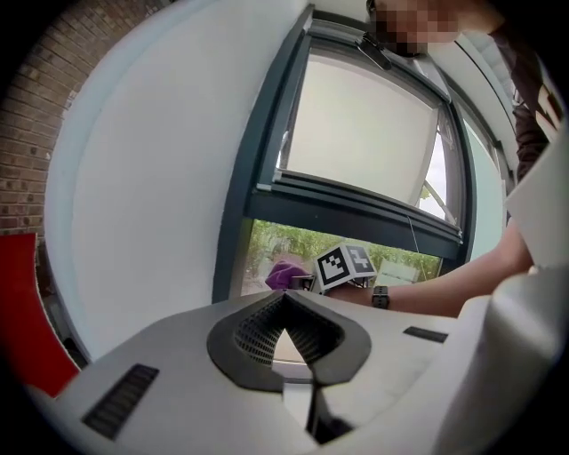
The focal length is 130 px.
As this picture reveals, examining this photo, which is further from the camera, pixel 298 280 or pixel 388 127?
pixel 388 127

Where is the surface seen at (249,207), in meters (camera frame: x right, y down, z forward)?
(-0.073, -0.039, 0.279)

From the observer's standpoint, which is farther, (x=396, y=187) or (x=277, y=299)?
(x=396, y=187)

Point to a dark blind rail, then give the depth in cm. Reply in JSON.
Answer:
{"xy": [356, 208], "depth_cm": 27.0}

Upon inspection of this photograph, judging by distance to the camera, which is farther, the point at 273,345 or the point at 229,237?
the point at 229,237

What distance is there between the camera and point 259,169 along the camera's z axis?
0.891 ft

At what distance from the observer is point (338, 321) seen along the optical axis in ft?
0.199

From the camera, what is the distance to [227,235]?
26.8 cm

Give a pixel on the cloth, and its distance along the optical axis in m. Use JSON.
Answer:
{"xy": [284, 275], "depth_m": 0.333}

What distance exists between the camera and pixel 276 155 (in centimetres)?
27.0

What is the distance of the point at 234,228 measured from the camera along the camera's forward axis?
267 mm

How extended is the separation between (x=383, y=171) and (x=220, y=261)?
2.490 ft

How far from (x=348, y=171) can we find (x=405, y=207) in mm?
328

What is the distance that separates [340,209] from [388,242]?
0.165 m

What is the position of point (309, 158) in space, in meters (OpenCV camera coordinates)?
(0.111, -0.288, 0.532)

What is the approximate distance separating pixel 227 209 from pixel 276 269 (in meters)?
0.200

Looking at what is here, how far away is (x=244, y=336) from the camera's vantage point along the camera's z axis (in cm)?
6.0

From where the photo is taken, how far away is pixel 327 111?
1.558ft

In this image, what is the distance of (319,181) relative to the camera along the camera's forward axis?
0.269m
